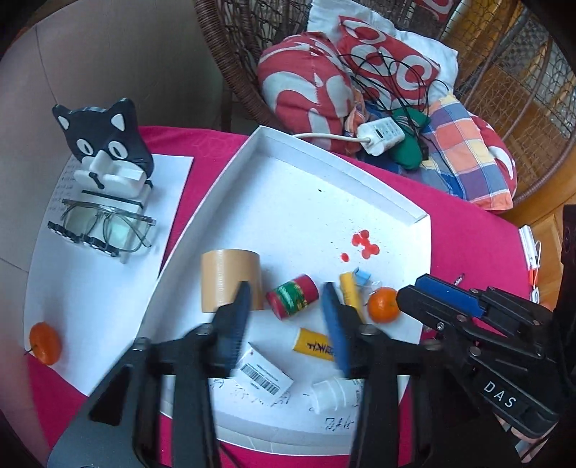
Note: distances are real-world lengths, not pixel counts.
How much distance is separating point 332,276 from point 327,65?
0.312 metres

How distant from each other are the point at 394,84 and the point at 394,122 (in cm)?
27.8

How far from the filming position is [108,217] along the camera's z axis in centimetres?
17.9

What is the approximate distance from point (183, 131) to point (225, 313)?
0.261 m

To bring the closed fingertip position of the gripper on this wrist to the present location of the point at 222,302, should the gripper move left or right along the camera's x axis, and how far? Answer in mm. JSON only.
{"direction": "left", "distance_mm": 46}

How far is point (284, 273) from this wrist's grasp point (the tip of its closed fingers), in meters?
0.091

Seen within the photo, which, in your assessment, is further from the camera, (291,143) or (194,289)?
(291,143)

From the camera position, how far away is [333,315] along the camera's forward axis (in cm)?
9.1

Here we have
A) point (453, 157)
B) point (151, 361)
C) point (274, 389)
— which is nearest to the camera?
point (151, 361)

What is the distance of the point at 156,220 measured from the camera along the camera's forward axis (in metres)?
0.206

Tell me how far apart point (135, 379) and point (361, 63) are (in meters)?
0.699

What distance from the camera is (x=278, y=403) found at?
169 millimetres

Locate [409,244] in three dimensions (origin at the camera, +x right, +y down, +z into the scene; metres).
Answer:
(0.172, 0.013, 0.272)

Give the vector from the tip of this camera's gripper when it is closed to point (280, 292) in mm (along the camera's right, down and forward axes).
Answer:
(-4, 13, 52)

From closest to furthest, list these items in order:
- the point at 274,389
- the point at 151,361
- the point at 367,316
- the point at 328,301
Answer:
the point at 151,361
the point at 328,301
the point at 274,389
the point at 367,316

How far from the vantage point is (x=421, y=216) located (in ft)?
0.857

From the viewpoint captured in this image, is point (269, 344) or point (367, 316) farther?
point (367, 316)

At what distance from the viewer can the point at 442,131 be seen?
454mm

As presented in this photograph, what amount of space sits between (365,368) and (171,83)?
64.4cm

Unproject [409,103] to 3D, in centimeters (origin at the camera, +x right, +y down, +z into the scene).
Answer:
(38.3, -40.5, 51.3)

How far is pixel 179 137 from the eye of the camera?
0.818 ft

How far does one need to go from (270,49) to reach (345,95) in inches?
5.87

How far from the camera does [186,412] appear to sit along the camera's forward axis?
0.133 feet

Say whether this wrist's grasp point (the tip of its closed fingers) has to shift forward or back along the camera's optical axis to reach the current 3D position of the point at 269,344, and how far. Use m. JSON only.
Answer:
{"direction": "forward", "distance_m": 0.060}

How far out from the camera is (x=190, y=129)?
0.844 feet

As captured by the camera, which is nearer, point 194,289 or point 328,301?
point 328,301

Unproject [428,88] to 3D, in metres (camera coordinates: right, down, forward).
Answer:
(0.481, -0.492, 0.501)
